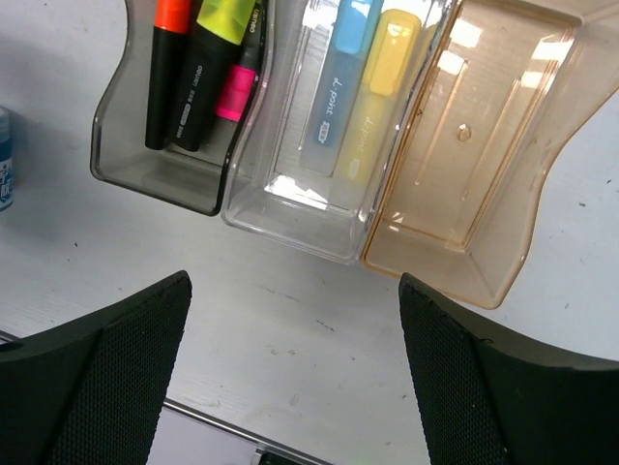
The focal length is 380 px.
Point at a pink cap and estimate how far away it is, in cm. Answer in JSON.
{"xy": [235, 92], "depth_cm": 23.1}
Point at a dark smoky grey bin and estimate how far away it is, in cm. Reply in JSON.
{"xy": [160, 174], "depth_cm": 24.5}
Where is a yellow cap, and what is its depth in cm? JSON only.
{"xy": [224, 19], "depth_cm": 20.5}
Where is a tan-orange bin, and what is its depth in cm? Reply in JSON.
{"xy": [465, 174], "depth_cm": 24.5}
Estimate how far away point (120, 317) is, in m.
0.097
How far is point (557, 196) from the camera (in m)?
0.240
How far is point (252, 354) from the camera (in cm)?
32.6
